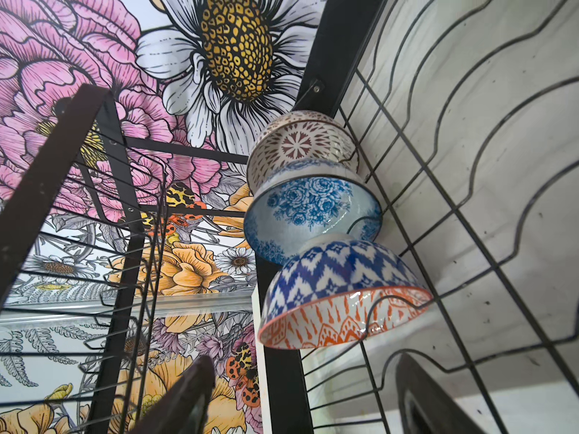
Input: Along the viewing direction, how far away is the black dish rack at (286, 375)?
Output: 308 mm
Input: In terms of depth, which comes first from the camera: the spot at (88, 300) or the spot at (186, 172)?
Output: the spot at (186, 172)
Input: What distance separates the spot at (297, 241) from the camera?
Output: 260 mm
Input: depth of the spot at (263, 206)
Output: 227 mm
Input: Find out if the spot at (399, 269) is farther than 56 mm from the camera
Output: yes
